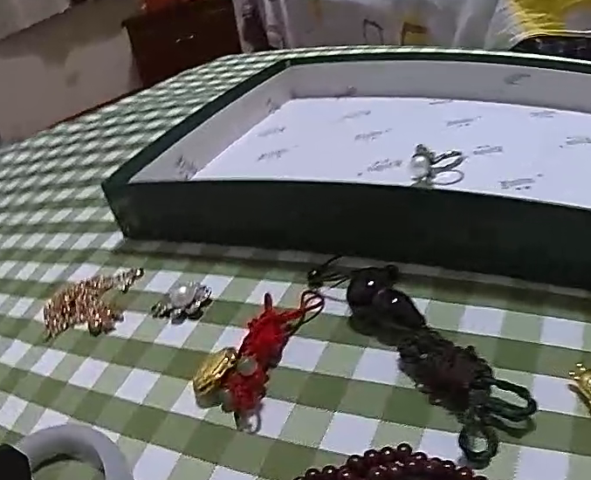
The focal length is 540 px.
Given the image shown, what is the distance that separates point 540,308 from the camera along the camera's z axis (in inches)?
7.02

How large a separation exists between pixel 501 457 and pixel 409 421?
0.099ft

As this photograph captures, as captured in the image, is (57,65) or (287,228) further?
(57,65)

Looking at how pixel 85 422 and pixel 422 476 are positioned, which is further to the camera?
pixel 85 422

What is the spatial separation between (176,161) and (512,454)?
25.8 cm

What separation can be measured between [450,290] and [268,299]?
0.069 m

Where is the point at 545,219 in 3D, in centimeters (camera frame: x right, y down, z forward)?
(8.5, -1.0, 17.3)

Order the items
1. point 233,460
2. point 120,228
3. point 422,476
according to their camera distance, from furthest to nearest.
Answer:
point 120,228 > point 233,460 > point 422,476

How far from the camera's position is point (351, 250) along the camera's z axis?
0.225m

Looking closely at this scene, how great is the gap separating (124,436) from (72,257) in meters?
0.151

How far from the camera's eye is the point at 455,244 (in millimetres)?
198

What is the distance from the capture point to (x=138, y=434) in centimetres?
17.1

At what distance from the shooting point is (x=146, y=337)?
0.214 m

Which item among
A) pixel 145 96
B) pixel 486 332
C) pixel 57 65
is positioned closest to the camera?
pixel 486 332

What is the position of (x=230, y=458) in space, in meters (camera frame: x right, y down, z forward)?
(-0.021, 0.065, 0.154)

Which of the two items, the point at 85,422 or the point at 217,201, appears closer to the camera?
the point at 85,422

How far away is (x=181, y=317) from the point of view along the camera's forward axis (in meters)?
0.219

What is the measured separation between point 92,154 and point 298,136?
0.204 m

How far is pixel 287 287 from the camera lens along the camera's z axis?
0.718ft

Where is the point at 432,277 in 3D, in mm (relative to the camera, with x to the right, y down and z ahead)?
(53, 14, 205)

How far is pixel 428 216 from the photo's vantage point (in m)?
0.196

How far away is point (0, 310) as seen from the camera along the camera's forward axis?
270mm

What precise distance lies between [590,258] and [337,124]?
0.720 feet
